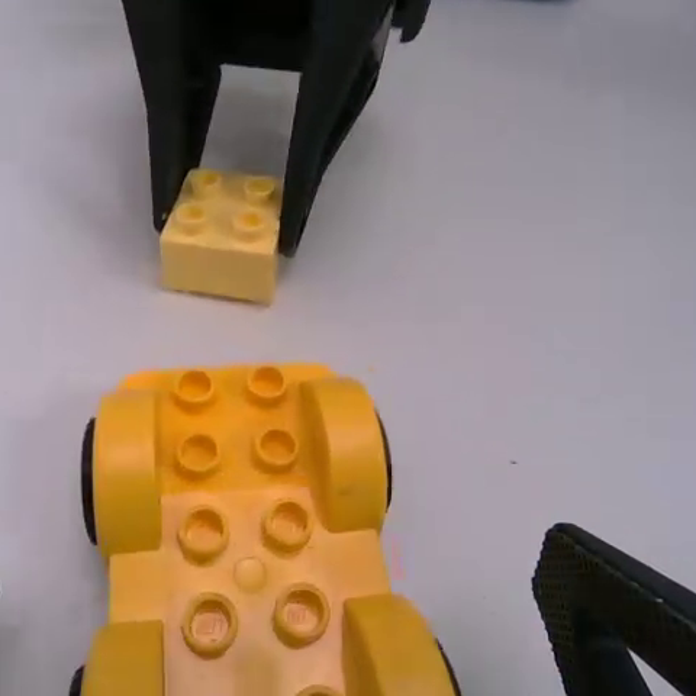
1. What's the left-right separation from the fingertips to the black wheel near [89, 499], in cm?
About 3.5 cm left, I think.
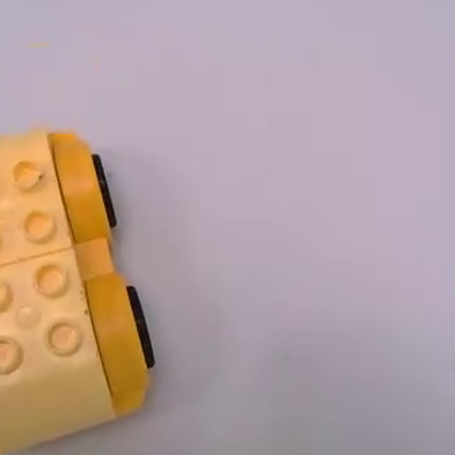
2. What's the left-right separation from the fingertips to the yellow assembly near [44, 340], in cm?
About 4.3 cm left, I think.
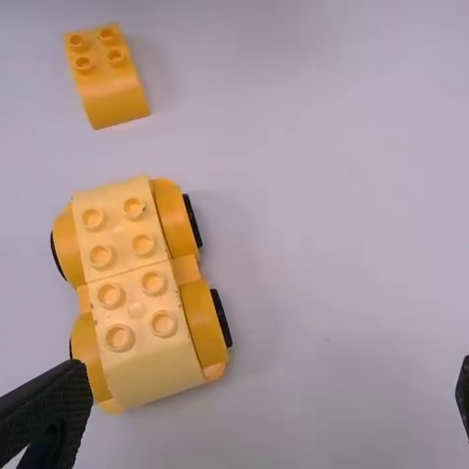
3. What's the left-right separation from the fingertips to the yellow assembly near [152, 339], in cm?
About 4.3 cm left, I think.
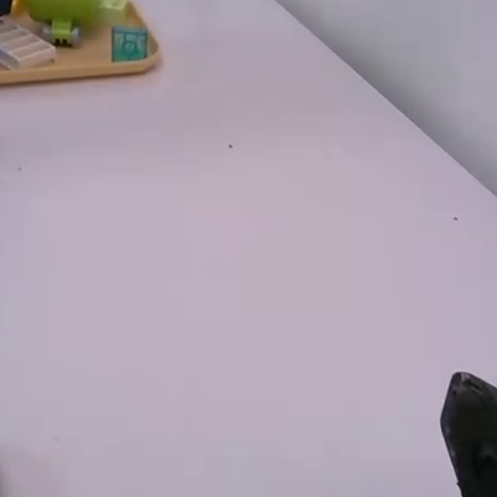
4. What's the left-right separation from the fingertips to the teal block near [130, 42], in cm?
About 7.1 cm left, I think.
